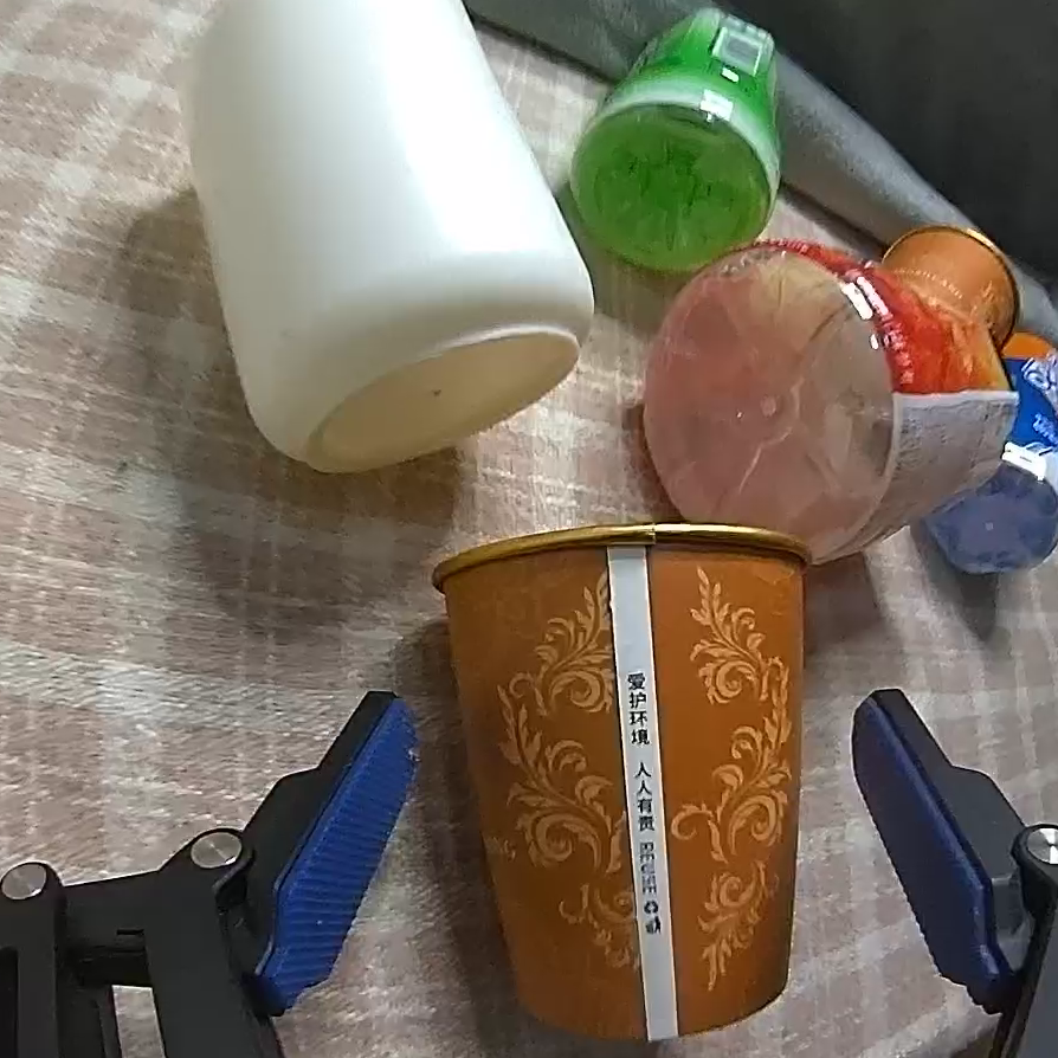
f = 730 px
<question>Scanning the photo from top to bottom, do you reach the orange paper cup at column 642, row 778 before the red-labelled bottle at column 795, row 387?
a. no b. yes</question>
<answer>a. no</answer>
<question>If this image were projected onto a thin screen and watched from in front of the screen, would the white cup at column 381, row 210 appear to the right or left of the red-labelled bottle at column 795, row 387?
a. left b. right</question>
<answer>a. left</answer>
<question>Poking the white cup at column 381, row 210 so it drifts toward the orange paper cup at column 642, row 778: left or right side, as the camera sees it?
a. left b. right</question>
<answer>a. left</answer>
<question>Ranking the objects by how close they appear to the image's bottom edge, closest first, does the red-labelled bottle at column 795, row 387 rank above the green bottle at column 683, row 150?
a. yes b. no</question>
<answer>a. yes</answer>
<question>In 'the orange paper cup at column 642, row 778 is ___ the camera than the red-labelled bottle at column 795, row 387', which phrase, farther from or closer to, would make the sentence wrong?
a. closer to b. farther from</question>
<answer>b. farther from</answer>
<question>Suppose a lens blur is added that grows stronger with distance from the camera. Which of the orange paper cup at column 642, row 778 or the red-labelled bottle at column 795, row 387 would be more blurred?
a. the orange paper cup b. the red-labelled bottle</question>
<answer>b. the red-labelled bottle</answer>
